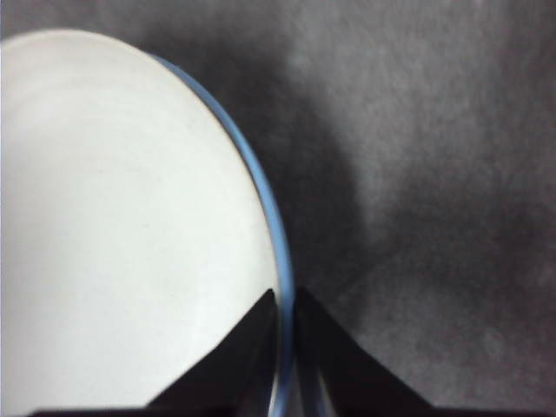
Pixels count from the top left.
Q1. I want to know how far the white plate at pixel (122,218) is from the camera. Reply in plain English.
A1. The camera is separated from the white plate at pixel (122,218) by 169mm.

Q2. Is pixel (70,49) nearer than 110mm to the camera or not? (yes/no)
A2. no

Q3. What's the distance from my viewpoint to pixel (70,318)? Reply in plain English.
A3. Pixel (70,318) appears at a camera distance of 172mm.

Q4. Say which is more distant from the camera: pixel (444,244) or pixel (156,267). Reply in plain English.
A4. Of the pair pixel (444,244) and pixel (156,267), the one farther out is pixel (156,267).

Q5. please estimate depth for pixel (373,398)
Reply in plain English.
A5. Pixel (373,398) sits 68mm from the camera.

Q6. What's the z-distance of pixel (406,320) from the camera? Reply in plain English.
A6. The distance from the camera to pixel (406,320) is 135mm.

Q7. Could you estimate how far pixel (465,95) is from the camera? Reply in plain English.
A7. As far as I can tell, pixel (465,95) is 136mm from the camera.

Q8. how far between pixel (70,318) and pixel (406,320)
Reply in plain English.
A8. The estimated distance from pixel (406,320) to pixel (70,318) is 140mm.

